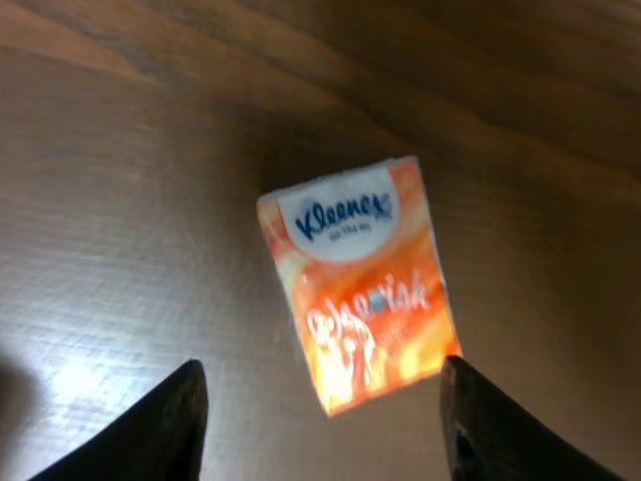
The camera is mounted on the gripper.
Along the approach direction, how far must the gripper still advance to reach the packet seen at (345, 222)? 5.0 cm
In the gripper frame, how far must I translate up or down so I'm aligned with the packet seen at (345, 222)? Up: 2.1 cm
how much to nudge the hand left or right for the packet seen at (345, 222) Right: 0.8 cm
